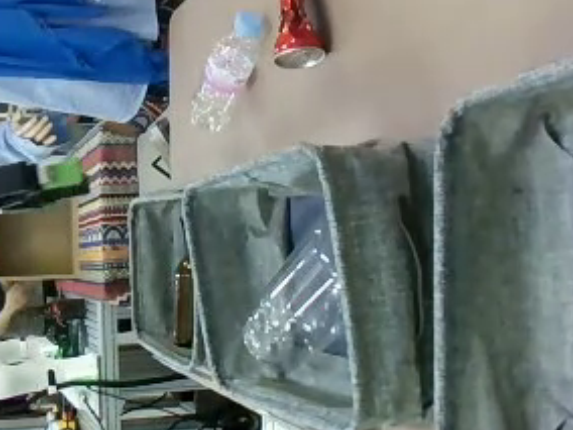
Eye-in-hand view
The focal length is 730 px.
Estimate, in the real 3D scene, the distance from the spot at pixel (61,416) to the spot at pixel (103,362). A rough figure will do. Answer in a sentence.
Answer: The real-world distance between the spot at pixel (61,416) and the spot at pixel (103,362) is approximately 58 cm.
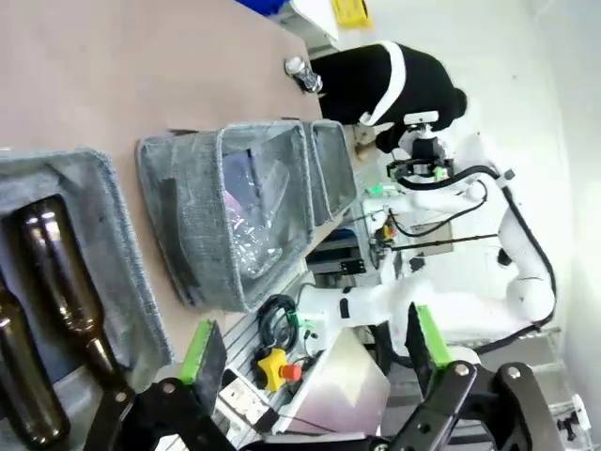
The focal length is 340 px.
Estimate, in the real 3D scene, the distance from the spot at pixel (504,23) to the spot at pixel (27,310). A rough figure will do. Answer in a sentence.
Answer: The real-world distance between the spot at pixel (504,23) and the spot at pixel (27,310) is approximately 395 cm.
